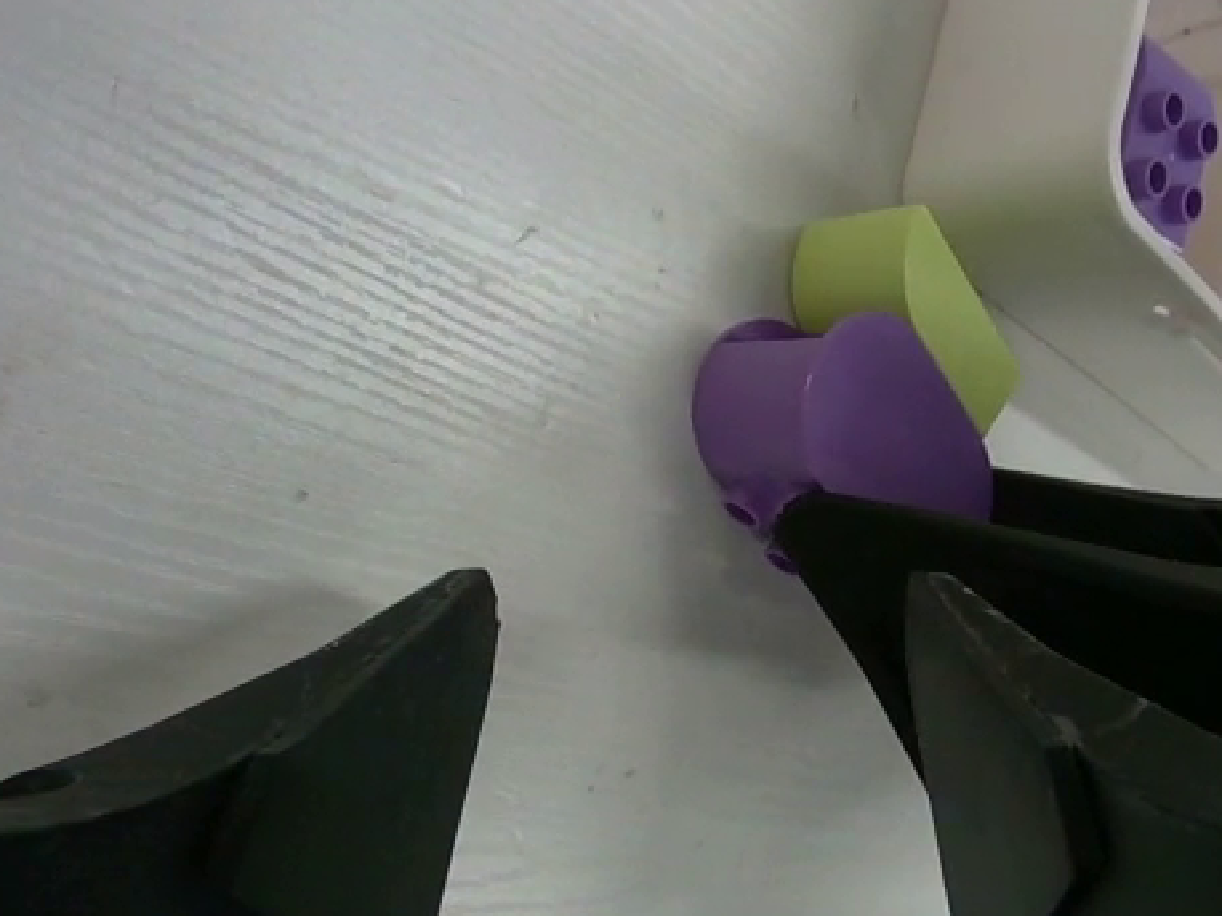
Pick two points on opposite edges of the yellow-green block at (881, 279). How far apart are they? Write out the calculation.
Real span ≈ 5.1 cm
Endpoints: (802, 234), (1012, 355)
Span in pixels = √((1012 − 802)² + (355 − 234)²) = 242 px
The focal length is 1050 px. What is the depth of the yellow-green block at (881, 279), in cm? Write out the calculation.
Distance from the camera = focal length × real span / span in pixels = 1050 × 5.1 / 242 = 22.1 cm
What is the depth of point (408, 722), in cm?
11.0
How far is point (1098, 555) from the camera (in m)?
0.162
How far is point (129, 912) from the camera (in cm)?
6.0
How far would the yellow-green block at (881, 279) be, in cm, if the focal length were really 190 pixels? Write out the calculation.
Distance from the camera = focal length × real span / span in pixels = 190 × 5.1 / 242 = 4.0 cm
